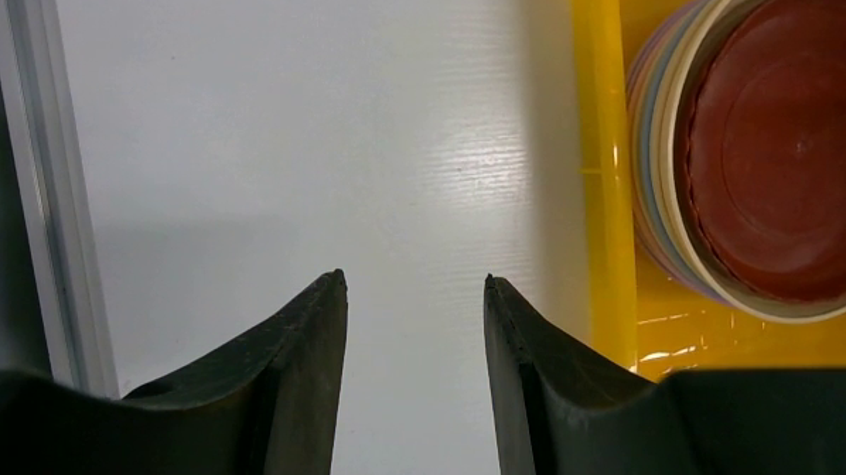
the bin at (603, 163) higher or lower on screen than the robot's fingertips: higher
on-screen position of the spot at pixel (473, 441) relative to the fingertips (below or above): below
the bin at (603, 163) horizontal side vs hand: right
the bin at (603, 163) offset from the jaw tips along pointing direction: 13.6 centimetres
